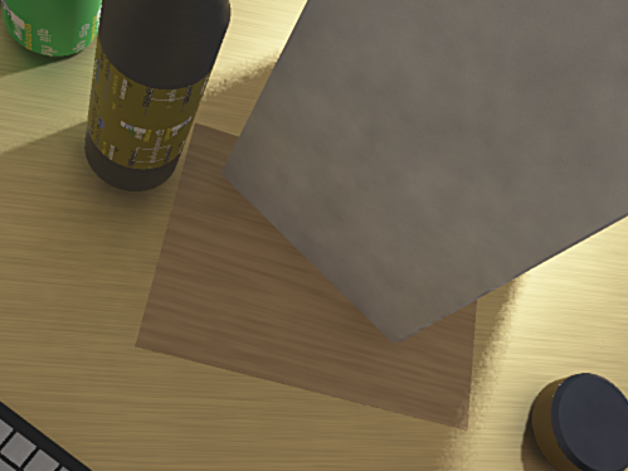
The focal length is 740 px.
What's the depth to the surface at (431, 330), in centimetres?
Answer:
The surface at (431, 330) lies at roughly 63.2 centimeters from the camera.
what depth is the surface at (355, 150) at
Use centimetres.
Answer:
The surface at (355, 150) lies at roughly 48.5 centimeters from the camera.
What depth does the camera see the can seen at (585, 427) at, in centimetres?
Answer:
As far as I can tell, the can seen at (585, 427) is 60.7 centimeters from the camera.
Which is nearest the camera out of the surface at (244, 95) and the surface at (312, 427)?
Answer:
Of the two, the surface at (244, 95) and the surface at (312, 427), the one nearest the camera is the surface at (312, 427).
In the actual world, the can seen at (585, 427) is how far from the surface at (355, 150), in centimetres?
Answer:
A straight line from the can seen at (585, 427) to the surface at (355, 150) would be 31.2 centimeters long.
camera to the surface at (467, 324) distance pls
Use centimetres.
Answer:
The camera sees the surface at (467, 324) at a depth of 64.7 centimeters.
The surface at (183, 170) is how far from the camera, in centimetres?
Answer:
The depth at the surface at (183, 170) is 61.0 centimeters.
Report the point-to-point distance between the surface at (183, 170) and the surface at (312, 427). Use centimetres.
Answer:
The estimated distance from the surface at (312, 427) to the surface at (183, 170) is 23.2 centimeters.
